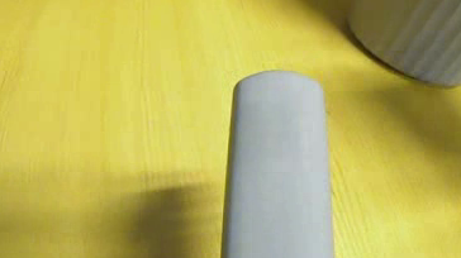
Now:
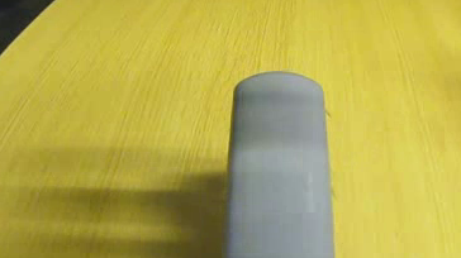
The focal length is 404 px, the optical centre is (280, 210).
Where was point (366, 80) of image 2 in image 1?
[85, 61]
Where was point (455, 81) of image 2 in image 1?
[181, 43]
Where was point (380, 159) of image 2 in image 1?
[81, 136]
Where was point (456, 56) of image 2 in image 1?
[191, 18]
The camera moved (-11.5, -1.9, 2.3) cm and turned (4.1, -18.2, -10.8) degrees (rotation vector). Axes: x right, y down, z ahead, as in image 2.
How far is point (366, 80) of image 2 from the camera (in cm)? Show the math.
Match in image 1: (85, 61)
Lens distortion: too large to triangulate
Depth by eye ≈ 33.3 cm
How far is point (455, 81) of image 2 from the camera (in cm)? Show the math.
Match in image 1: (181, 43)
Lens distortion: too large to triangulate
Depth by eye ≈ 34.5 cm
